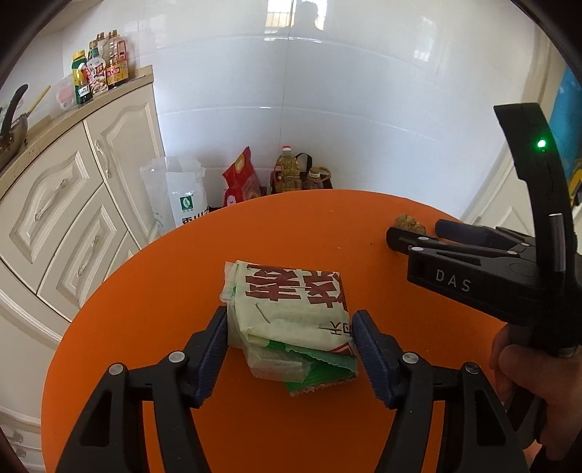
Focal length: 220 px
When you look at this picture and think about how far things are from the camera, which would you say is nearer, the point at column 317, row 280 or the point at column 399, row 185?
Answer: point at column 317, row 280
The point at column 325, row 131 closer than 22cm to the lens?
Answer: No
For the log: distance between the point at column 132, row 239 and the point at column 317, row 280? Measure in centimetres.
Answer: 70.5
Estimate depth: the point at column 250, row 298. Measure in centimetres.
Answer: 10.4
In this image, which is closer: the point at column 380, row 187 or the point at column 318, row 329?
Answer: point at column 318, row 329
In this picture, how far from the camera is the point at column 132, row 239? Measure in centimetres.
Answer: 59.3
